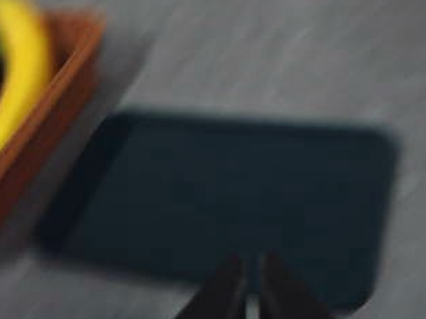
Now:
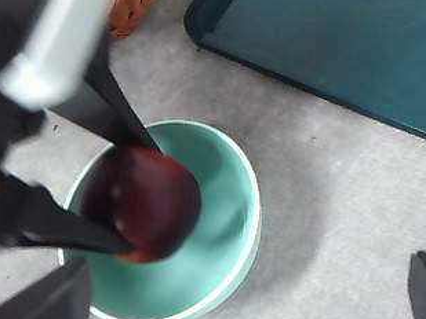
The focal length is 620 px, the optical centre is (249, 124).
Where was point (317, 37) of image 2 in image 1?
[162, 235]
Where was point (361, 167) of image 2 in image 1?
out of view
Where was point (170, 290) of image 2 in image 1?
out of view
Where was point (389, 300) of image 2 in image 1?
out of view
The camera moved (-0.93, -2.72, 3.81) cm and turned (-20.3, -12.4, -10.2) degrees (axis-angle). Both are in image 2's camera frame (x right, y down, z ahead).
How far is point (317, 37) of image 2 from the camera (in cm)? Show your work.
Match in image 1: (162, 235)
Lens distortion: small
Without the rotation = (162, 235) rotated by (20.3, 12.4, 10.2) degrees = (299, 8)
Disparity in y = 8 - 37 = -29 px
Pixels from centre = 8 - 124 = -116 px
Depth = (focal length * move down - pixels from centre * move ahead) / disparity = (620 * (-2.72) - (-116) * 3.81) / (-29) = (-1686.4 - (-441.96)) / (-29) = -1244.44 / (-29) = 42.9 cm
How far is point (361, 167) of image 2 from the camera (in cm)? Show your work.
Match in image 1: out of view, so can't triangulate
Depth by eye ≈ 38.3 cm
